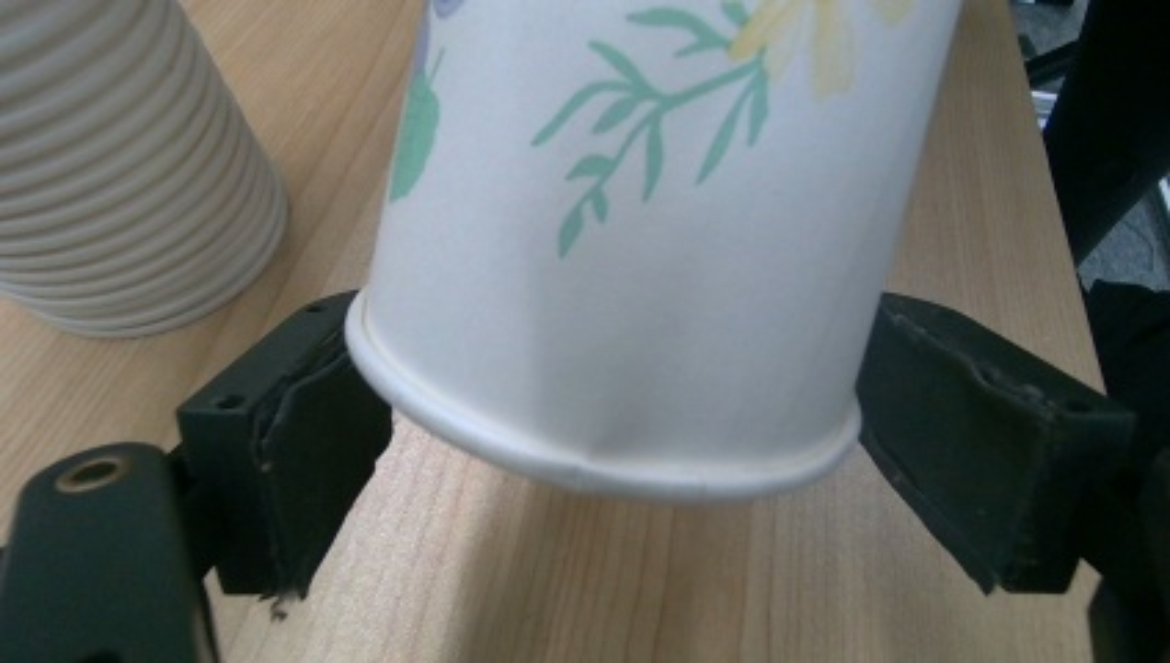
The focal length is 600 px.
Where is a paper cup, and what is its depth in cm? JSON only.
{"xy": [655, 158], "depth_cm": 5.3}
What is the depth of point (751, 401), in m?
0.062
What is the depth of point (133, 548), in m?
0.055
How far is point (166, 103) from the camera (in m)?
0.125
